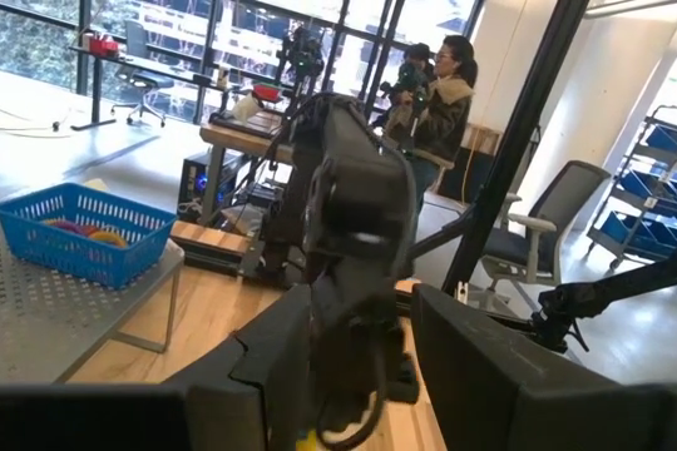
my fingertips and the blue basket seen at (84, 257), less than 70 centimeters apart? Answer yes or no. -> Yes
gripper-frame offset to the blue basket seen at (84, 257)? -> 26.0 centimeters to the left, 11.2 centimeters down, 28.0 centimeters forward
